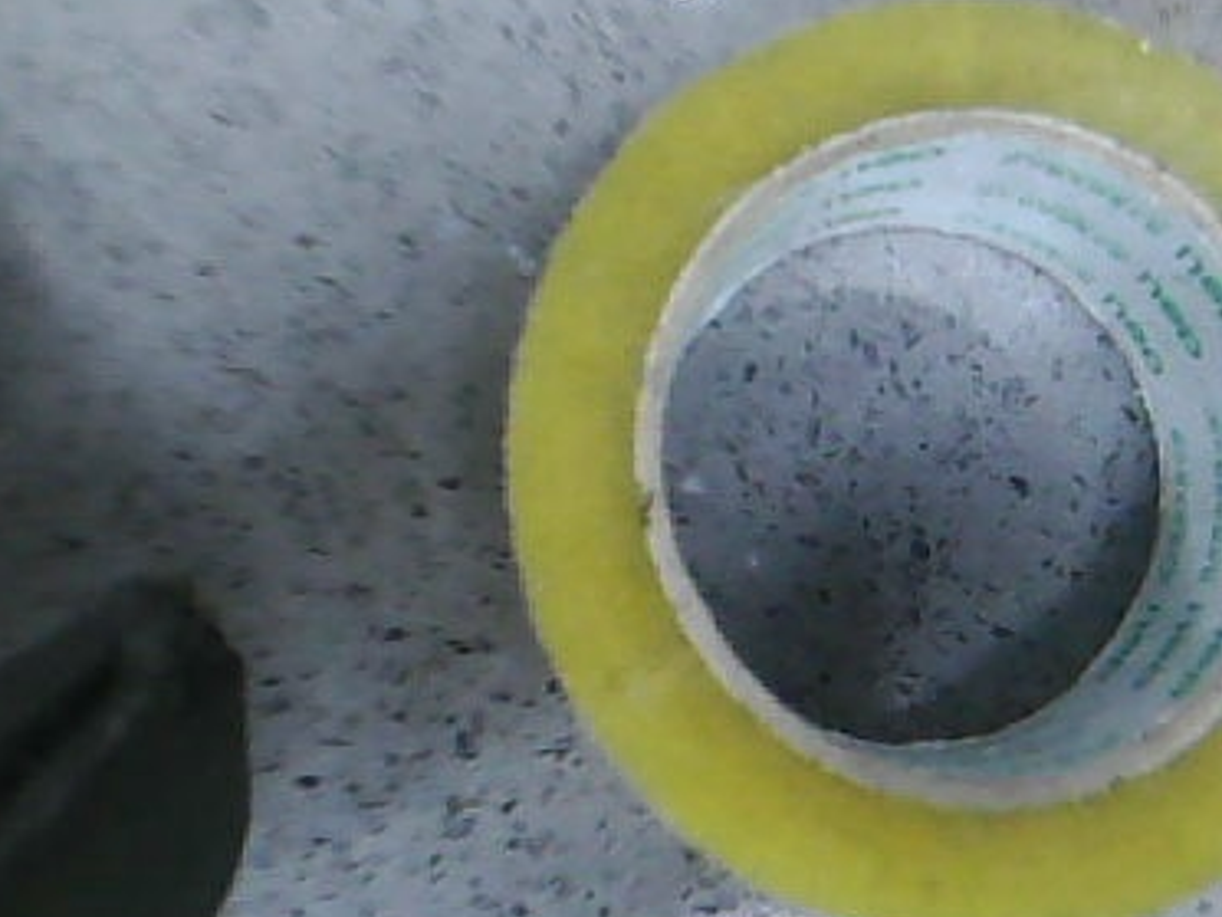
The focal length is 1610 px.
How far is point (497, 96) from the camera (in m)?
0.24
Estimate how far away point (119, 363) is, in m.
0.22
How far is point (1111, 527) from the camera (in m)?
0.24
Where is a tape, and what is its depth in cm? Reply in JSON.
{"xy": [1026, 129], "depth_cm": 19.6}
